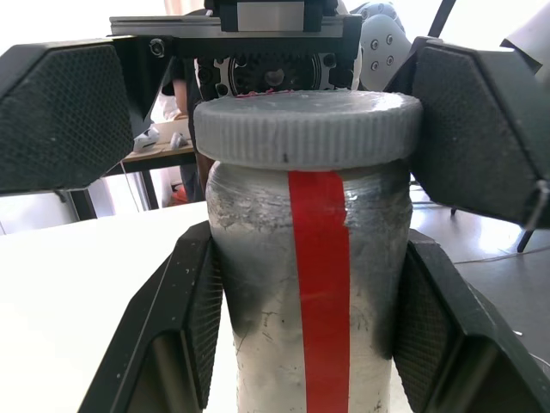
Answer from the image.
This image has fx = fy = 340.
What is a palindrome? A palindrome is a word or phrase that reads the same forwards and backwards.
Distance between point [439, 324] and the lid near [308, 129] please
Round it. 0.04 metres
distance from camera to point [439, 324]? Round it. 0.06 metres
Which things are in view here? A jar with a lid, black gripper fingers, a table, and some blurry furniture in the background are in view.
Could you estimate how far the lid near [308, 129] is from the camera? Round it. 0.06 metres
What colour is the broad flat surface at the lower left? White
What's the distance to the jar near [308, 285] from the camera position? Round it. 0.07 metres
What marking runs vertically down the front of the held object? Stripe
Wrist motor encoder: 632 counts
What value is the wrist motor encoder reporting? 632 counts
